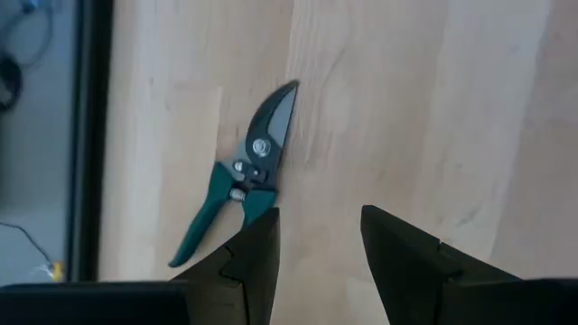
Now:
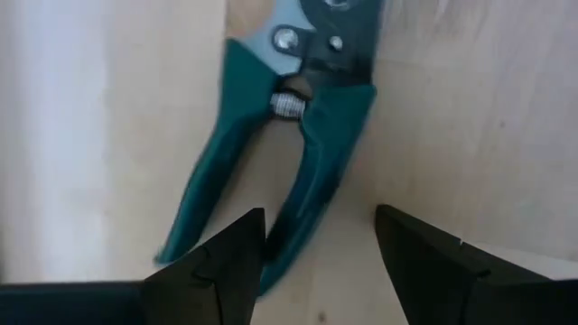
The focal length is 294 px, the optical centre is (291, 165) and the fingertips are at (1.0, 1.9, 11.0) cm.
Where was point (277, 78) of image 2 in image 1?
[234, 182]
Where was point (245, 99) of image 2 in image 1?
[218, 192]
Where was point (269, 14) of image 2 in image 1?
[233, 154]
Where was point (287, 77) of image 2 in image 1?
[239, 182]
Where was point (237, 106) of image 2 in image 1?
[215, 194]
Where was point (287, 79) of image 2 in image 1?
[239, 183]
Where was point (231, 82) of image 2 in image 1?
[213, 183]
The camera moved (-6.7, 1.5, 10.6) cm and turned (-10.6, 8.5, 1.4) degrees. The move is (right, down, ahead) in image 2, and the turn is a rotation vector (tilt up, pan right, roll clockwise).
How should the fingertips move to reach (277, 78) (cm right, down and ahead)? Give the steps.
Match in image 1: (234, 182)
Lens distortion: small
Corrected for the turn = (234, 182) rotated by (10.6, -8.5, -1.4) degrees = (186, 129)
Parallax in x = 186 - 277 = -91 px
Pixels from centre = 186 - 291 = -105 px
Depth = (focal length * move right - pixels from centre * move ahead) / parallax = (294 * (-6.7) - (-105) * 10.6) / (-91) = (-1969.8 - (-1113)) / (-91) = -856.8 / (-91) = 9.4 cm
Right of the camera = (x - centre x) * depth / focal length = (277 - 291) * 9.4 / 294 = -0.4 cm
Down from the camera = (y - centre y) * depth / focal length = (78 - 165) * 9.4 / 294 = -2.8 cm
From the fingertips = (right, down, depth) - fingertips = (-0.4, -2.8, 9.4) - (1.0, 1.9, 11.0) = (-1.4, -4.7, -1.6) cm
Between the fingers? no
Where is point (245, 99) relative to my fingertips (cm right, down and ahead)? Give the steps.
Match in image 1: (218, 192)
Lens distortion: small
Corrected for the turn = (218, 192) rotated by (10.6, -8.5, -1.4) degrees = (170, 140)
Parallax in x = 170 - 245 = -75 px
Pixels from centre = 170 - 291 = -121 px
Depth = (focal length * move right - pixels from centre * move ahead) / parallax = (294 * (-6.7) - (-121) * 10.6) / (-75) = (-1969.8 - (-1282.6)) / (-75) = -687.2 / (-75) = 9.2 cm
Right of the camera = (x - centre x) * depth / focal length = (245 - 291) * 9.2 / 294 = -1.4 cm
Down from the camera = (y - centre y) * depth / focal length = (99 - 165) * 9.2 / 294 = -2.1 cm
From the fingertips = (right, down, depth) - fingertips = (-1.4, -2.1, 9.2) - (1.0, 1.9, 11.0) = (-2.4, -4.0, -1.8) cm
Between the fingers? no
